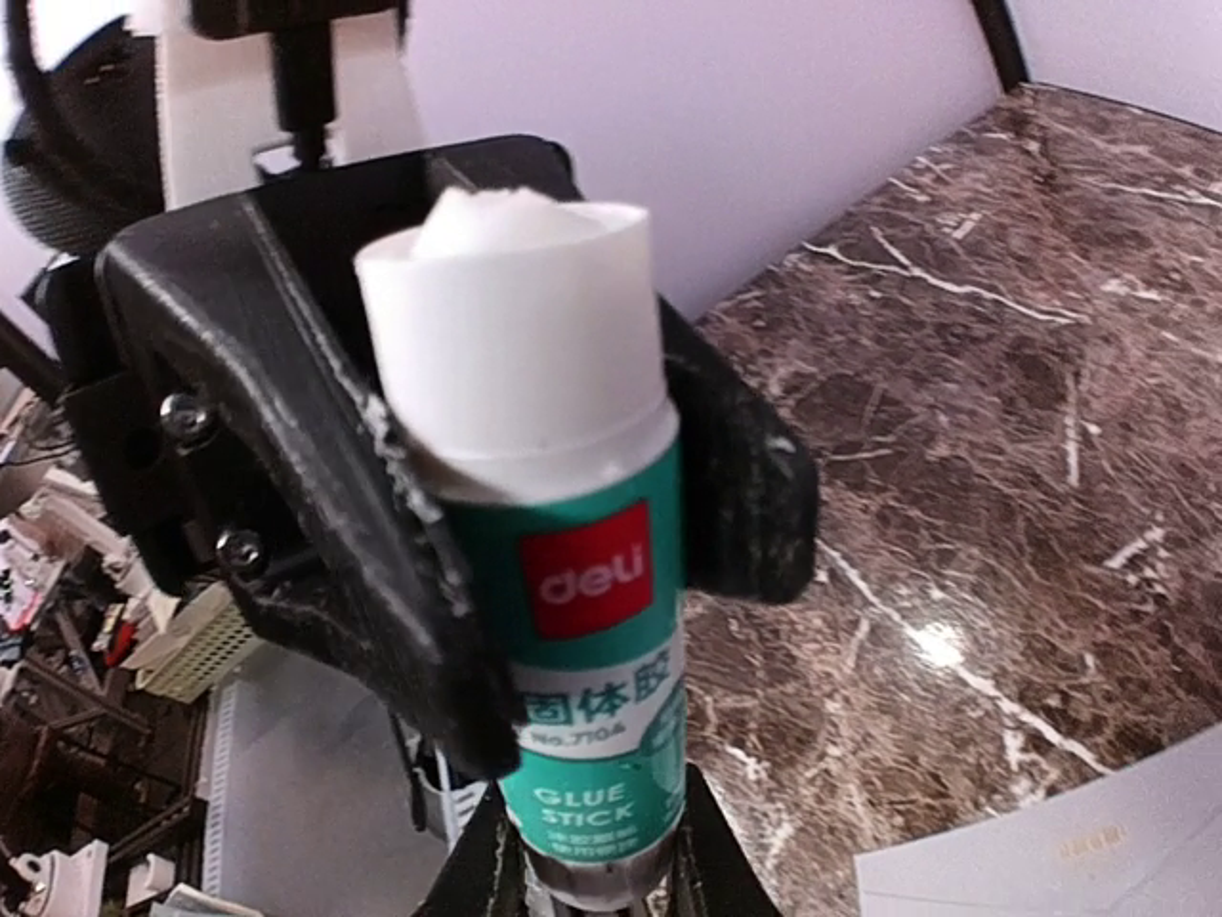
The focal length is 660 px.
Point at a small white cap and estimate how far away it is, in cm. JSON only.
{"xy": [510, 306], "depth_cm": 4.0}
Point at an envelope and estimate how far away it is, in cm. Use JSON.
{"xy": [1016, 864], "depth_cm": 20.6}
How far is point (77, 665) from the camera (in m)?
2.47
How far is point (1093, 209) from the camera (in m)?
0.39
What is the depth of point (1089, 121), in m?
0.44
